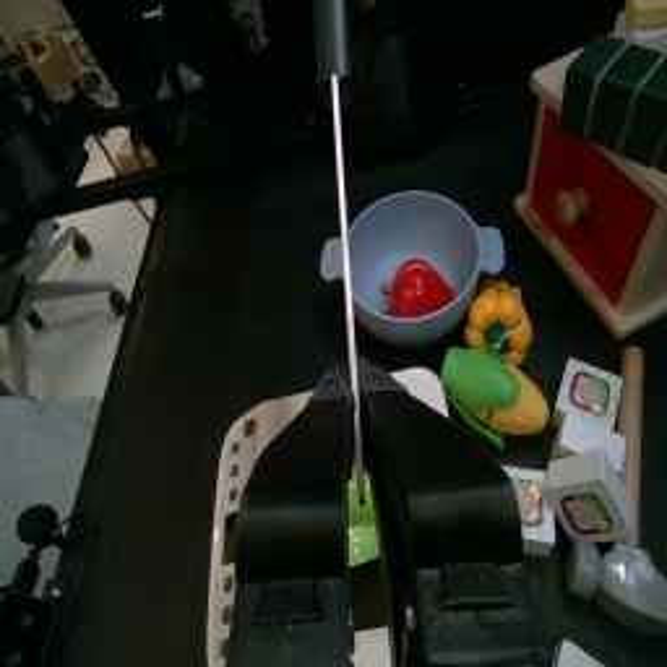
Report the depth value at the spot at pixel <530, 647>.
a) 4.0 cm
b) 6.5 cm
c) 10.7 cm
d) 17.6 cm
b)

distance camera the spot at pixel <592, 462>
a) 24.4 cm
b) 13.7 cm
a)

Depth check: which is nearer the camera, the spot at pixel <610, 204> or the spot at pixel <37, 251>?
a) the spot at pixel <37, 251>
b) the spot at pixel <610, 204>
b)

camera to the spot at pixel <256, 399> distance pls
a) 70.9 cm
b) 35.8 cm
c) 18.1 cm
b)

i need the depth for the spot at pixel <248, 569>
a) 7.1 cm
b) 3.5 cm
a)

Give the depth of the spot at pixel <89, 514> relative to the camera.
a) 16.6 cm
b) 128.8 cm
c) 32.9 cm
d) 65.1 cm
c)

